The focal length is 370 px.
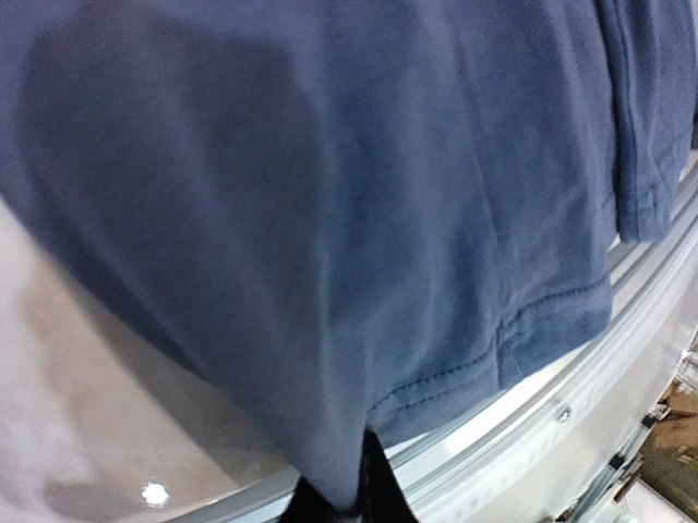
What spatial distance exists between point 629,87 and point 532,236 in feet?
0.228

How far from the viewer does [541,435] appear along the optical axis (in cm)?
17.1

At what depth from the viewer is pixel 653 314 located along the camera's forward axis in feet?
0.696

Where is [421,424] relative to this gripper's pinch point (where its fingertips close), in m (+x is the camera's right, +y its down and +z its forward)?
(0.023, -0.001, 0.012)

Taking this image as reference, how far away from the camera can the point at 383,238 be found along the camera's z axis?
74mm

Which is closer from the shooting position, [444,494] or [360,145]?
[360,145]

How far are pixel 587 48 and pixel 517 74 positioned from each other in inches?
1.40

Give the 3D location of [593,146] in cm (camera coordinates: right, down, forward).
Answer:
(7.9, -3.5, 9.7)

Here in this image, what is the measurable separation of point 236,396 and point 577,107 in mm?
114

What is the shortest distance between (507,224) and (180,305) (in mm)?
80

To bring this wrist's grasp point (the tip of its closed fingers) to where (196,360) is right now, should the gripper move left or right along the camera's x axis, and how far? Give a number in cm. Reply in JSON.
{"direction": "left", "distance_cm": 2.9}

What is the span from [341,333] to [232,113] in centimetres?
5.0

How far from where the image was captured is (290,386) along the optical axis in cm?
7.4

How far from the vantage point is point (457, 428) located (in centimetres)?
12.1

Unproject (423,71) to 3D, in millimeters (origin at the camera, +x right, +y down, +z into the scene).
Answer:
(15, -35, 64)

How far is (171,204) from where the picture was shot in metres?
0.053

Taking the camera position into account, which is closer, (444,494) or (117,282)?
(117,282)

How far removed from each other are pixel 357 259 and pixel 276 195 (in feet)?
0.070

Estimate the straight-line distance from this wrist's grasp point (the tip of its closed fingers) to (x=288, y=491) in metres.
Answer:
0.032

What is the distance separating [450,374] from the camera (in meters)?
0.102

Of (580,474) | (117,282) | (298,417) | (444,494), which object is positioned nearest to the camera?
(117,282)

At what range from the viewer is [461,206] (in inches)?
3.24

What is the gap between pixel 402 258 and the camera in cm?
7.8

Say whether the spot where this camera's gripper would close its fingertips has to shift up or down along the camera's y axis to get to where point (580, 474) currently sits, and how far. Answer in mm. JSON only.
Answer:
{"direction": "down", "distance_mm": 207}

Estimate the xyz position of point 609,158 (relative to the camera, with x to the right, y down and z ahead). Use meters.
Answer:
(0.095, -0.035, 0.108)

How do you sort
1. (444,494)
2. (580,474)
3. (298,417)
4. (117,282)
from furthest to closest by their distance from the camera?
(580,474) → (444,494) → (298,417) → (117,282)

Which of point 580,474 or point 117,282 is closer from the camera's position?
point 117,282
